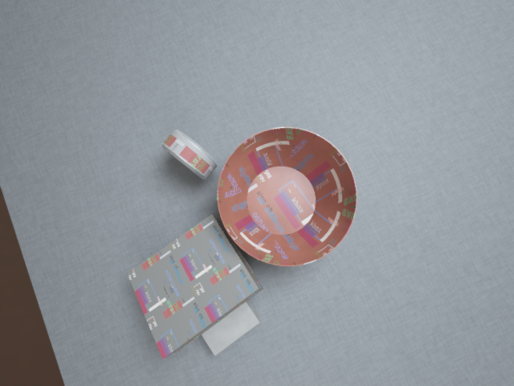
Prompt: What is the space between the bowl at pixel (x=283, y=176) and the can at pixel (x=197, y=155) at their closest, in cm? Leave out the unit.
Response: 2.9

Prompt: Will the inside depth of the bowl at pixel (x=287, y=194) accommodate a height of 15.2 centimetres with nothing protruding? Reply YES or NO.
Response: NO

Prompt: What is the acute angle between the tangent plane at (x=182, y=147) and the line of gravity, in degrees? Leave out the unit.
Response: 90

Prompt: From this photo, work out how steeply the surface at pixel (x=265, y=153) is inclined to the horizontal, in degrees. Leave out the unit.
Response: 63

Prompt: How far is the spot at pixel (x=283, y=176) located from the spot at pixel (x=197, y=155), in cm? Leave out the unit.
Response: 15.2

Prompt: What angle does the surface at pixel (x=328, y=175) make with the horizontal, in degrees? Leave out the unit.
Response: 64

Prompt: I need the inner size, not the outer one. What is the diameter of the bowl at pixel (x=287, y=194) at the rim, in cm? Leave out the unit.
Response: 19.1

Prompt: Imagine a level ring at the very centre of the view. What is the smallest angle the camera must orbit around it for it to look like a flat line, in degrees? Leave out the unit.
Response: 83

